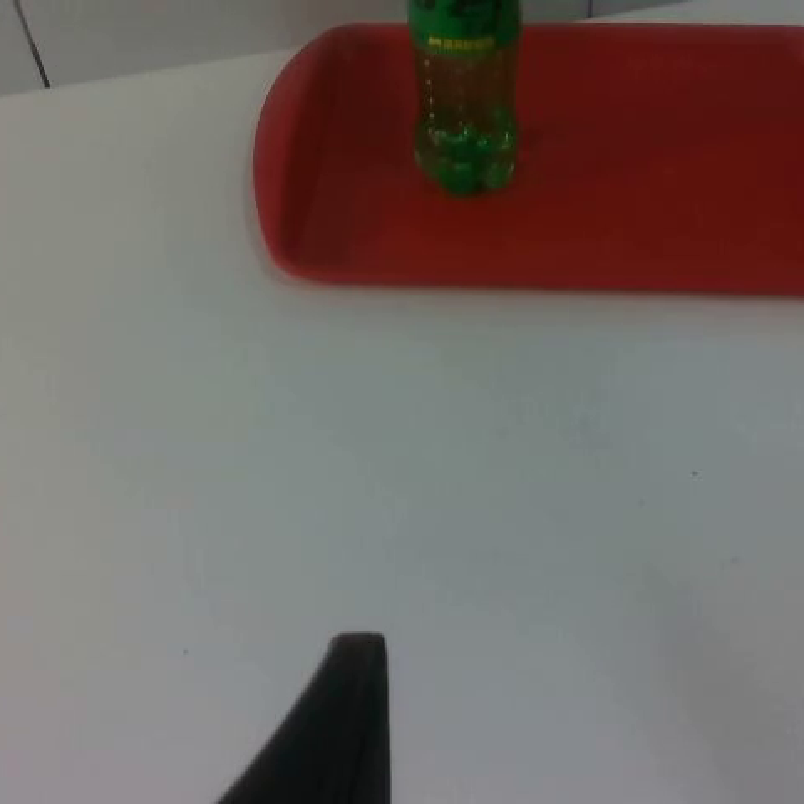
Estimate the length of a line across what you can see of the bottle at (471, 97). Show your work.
True size ~ 5.5 cm
Endpoints: (419, 97), (515, 97)
Apparent size = 515 - 419 = 96 px
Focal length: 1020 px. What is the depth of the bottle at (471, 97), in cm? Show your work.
Depth = focal length * true size / apparent size = 1020 * 5.5 / 96 = 58.4 cm
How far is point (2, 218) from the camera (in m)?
0.627
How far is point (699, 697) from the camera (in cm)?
41.8
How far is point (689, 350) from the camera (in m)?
0.539
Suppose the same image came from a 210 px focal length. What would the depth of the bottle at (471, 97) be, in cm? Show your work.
Depth = focal length * true size / apparent size = 210 * 5.5 / 96 = 12.0 cm
